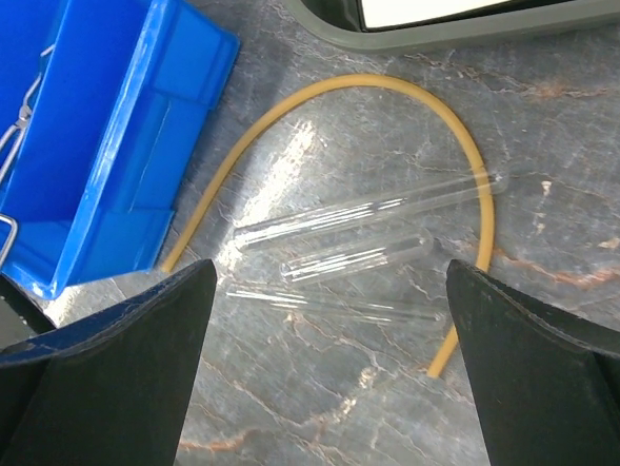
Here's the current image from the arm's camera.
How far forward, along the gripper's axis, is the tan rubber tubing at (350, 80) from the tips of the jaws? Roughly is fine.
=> 16 cm
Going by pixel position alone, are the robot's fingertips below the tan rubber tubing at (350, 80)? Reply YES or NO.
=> YES
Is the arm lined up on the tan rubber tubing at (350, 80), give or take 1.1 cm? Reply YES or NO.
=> NO
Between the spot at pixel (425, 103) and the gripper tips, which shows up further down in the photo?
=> the gripper tips
